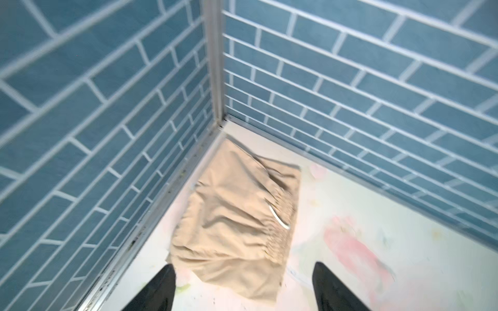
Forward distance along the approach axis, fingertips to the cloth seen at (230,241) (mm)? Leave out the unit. 218
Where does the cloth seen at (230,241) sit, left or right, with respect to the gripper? left
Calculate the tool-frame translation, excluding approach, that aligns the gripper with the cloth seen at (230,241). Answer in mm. 23 left, then 221 down
